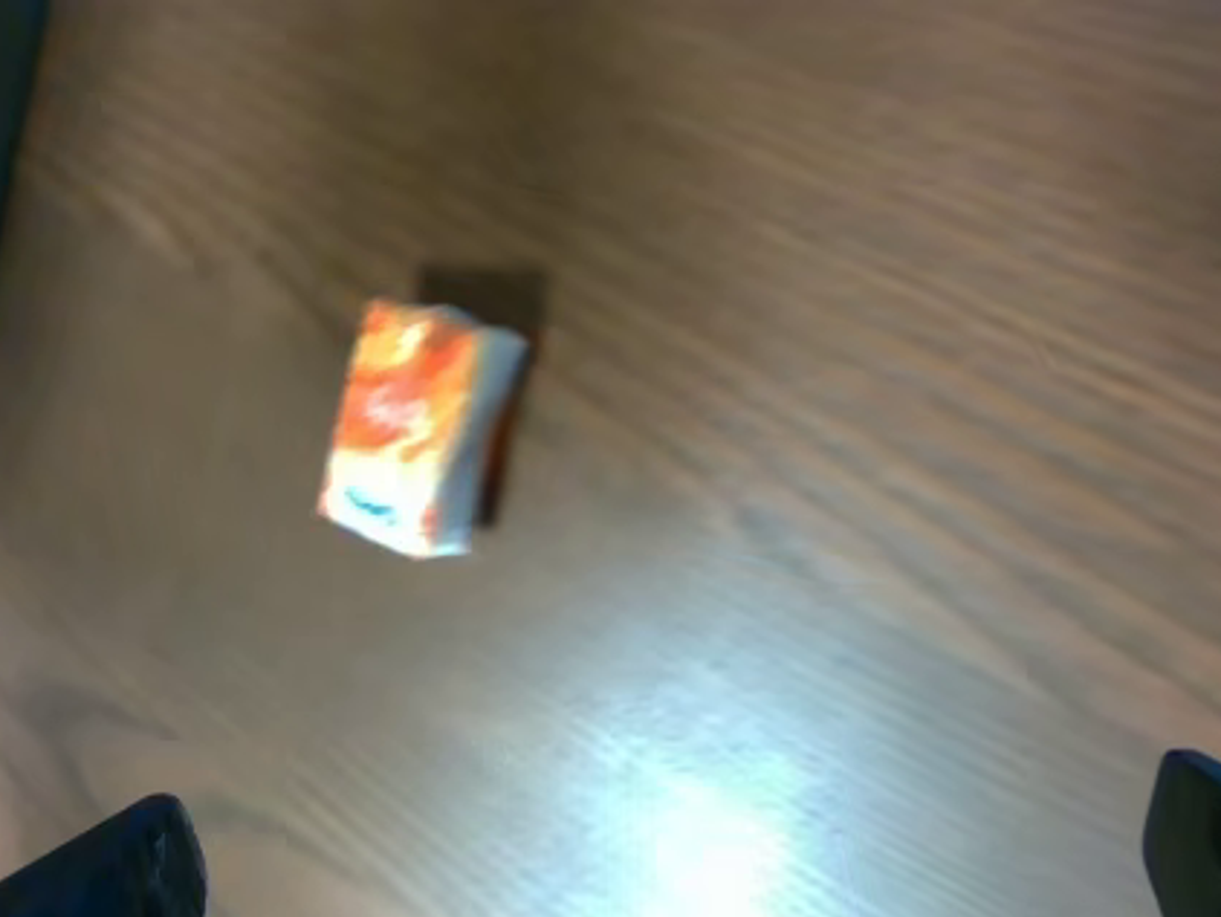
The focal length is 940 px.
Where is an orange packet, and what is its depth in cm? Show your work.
Pixel: (435, 363)
Edge pixels: (383, 544), (451, 311)
Span in the image = sqrt((451 - 383)**2 + (544 - 311)**2) = 243 px
Physical span ~ 7.6 cm
Distance from the camera = focal length * physical span / span in the image = 940 * 7.6 / 243 = 29.4 cm
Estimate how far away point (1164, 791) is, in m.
0.09
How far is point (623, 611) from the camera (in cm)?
30.2
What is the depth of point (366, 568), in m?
0.34
